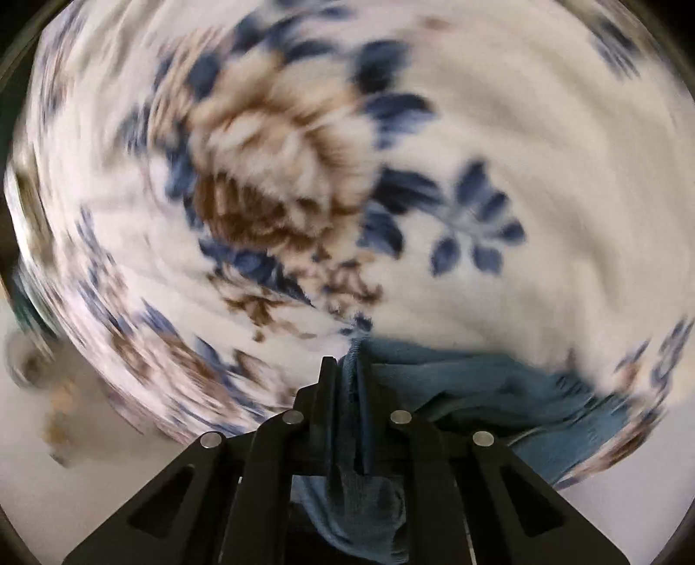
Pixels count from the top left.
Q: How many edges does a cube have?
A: Twelve edges
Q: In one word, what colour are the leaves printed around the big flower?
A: Blue
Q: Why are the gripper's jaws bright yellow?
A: They aren't; they're black.
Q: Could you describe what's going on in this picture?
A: A two-fingered gripper reaches in from the bottom of the view, with a crumpled piece of cloth at its fingertips. Behind it is a large surface covered in pale fabric with a floral print. Pale floor and some blurry items show near the lower left.
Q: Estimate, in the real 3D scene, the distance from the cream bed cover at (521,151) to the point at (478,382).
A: 10.9 cm
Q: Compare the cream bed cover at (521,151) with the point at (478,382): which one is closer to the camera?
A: the cream bed cover
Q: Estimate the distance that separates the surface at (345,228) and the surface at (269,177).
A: 4.1 cm
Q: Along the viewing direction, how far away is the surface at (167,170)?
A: 11.4 cm
